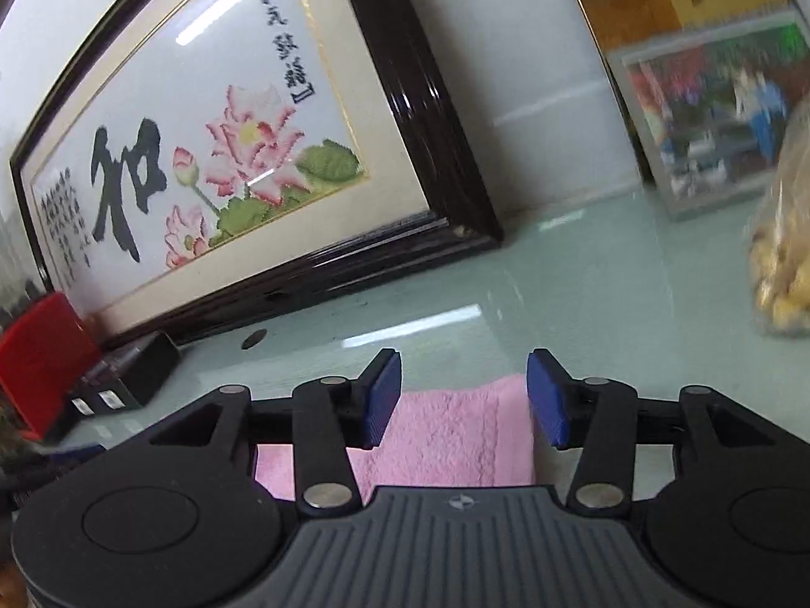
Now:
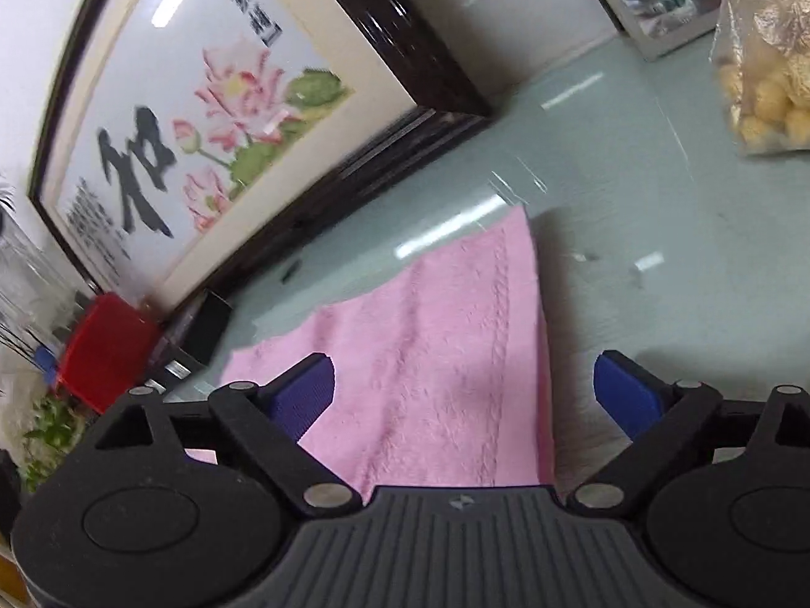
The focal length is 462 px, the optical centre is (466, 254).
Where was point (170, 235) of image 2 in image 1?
[138, 260]
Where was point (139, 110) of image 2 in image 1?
[146, 123]
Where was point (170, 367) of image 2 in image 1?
[103, 394]
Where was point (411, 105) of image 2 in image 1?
[424, 208]
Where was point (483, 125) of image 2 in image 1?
[490, 247]
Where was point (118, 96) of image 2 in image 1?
[129, 100]
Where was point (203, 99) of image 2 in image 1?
[213, 134]
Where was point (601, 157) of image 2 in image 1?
[616, 308]
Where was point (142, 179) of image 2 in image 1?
[126, 193]
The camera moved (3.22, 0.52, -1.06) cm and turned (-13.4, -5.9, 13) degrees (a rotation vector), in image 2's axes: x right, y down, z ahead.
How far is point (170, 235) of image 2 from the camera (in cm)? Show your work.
Match in image 1: (138, 260)
Lens distortion: too large to triangulate
Depth: about 56.7 cm
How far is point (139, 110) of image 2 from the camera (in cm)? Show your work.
Match in image 1: (146, 123)
Lens distortion: too large to triangulate
Depth: about 46.0 cm
